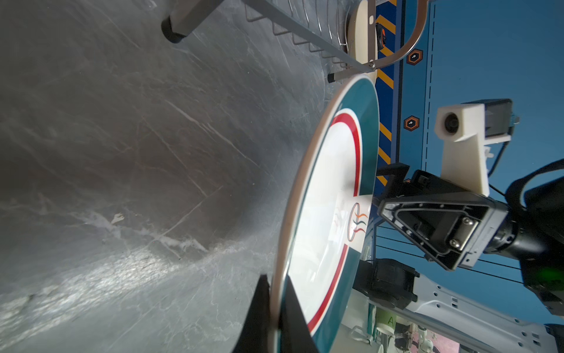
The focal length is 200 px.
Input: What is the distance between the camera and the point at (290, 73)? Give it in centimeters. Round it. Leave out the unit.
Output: 29
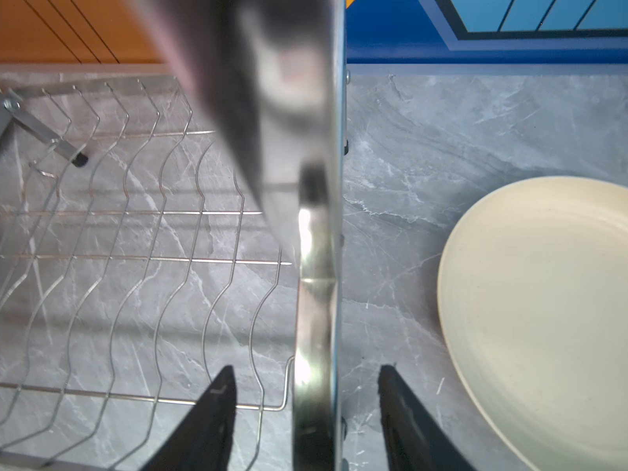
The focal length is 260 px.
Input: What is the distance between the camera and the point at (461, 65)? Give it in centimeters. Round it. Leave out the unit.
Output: 30
